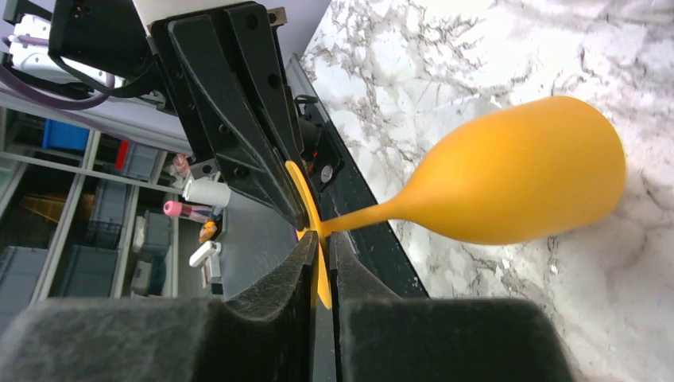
Question: Checking: how far is point (68, 182) from my camera right now?
[a] 9.2 m
[b] 2.3 m
[c] 1.1 m
[d] 4.5 m
Answer: [b]

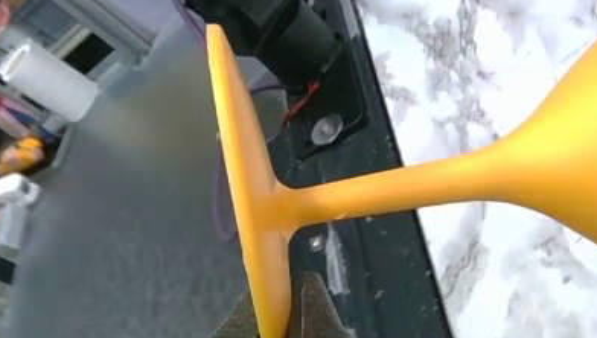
Question: Checking: how far is point (93, 2) from my camera right now?
[a] 0.8 m
[b] 1.4 m
Answer: [a]

